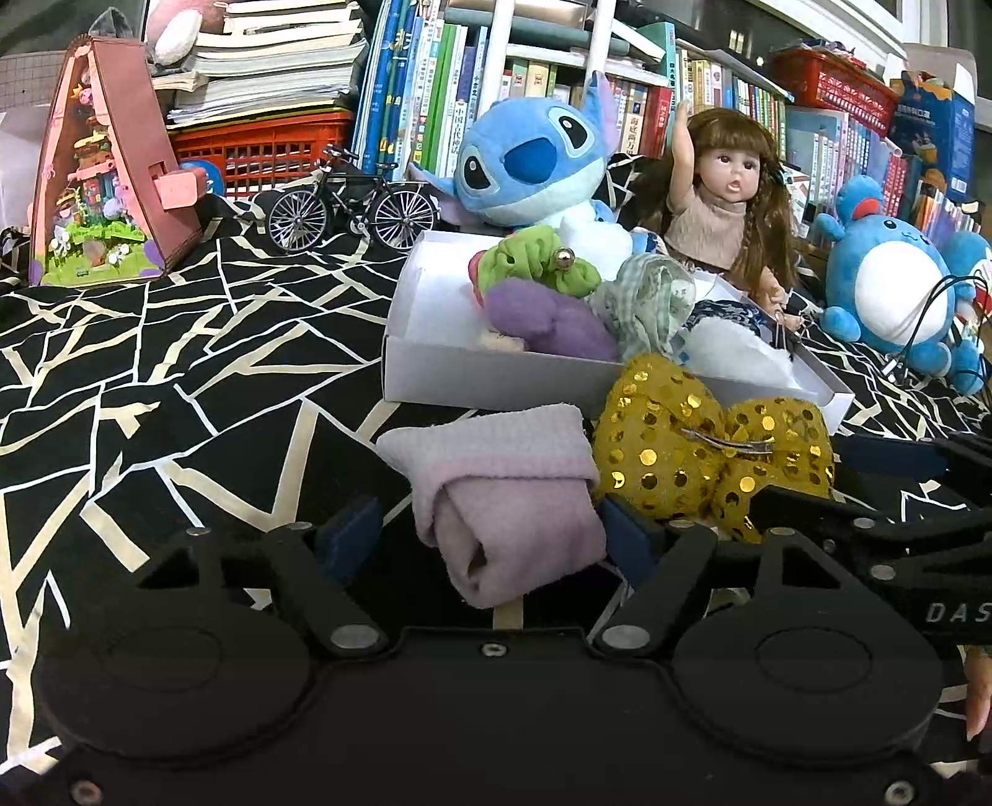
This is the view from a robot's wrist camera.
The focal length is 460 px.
Operator: Drawing a vertical divider line midway between the gold sequin bow at (707, 459) and the model bicycle at (354, 204), which side of it is the model bicycle at (354, 204) on, right or left?
A) left
B) right
Robot: A) left
Operator: Would you be wrong to say the gold sequin bow at (707, 459) is in neither the centre nor the left of the picture?
A) no
B) yes
Robot: A) no
Operator: If a cord tied at the lens exactly reached the green scrunchie at (540, 263), would it be too short for the gold sequin bow at (707, 459)?
A) yes
B) no
Robot: B) no
Operator: If the true camera distance of the model bicycle at (354, 204) were mistakenly recorded as the distance of the rolled pink sock at (509, 490), would the recorded value for the rolled pink sock at (509, 490) be too high or too low?
A) too low
B) too high
Robot: B) too high
Operator: If the green scrunchie at (540, 263) tows the model bicycle at (354, 204) behind it, which way is the pair heading in the image, left or right?
A) left
B) right
Robot: B) right
Operator: To make 'the blue Stitch plush at (534, 167) is ___ the camera than the gold sequin bow at (707, 459)' true, which would you put in the blank, closer to or farther from?
A) closer to
B) farther from
Robot: B) farther from
